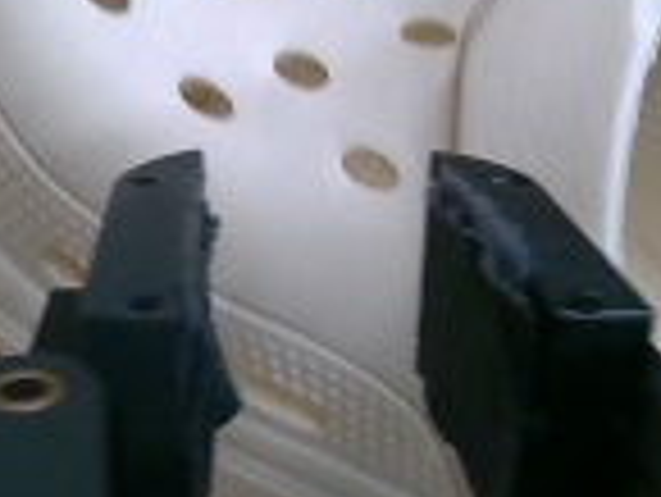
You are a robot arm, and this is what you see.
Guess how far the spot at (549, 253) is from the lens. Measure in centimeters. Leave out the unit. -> 9.0
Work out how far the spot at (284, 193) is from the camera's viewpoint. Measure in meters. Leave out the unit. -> 0.148
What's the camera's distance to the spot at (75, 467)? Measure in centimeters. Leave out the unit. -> 6.3
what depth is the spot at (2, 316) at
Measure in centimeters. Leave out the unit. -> 16.8
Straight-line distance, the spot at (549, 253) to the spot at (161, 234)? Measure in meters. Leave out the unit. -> 0.035
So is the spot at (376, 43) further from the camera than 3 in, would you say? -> Yep.
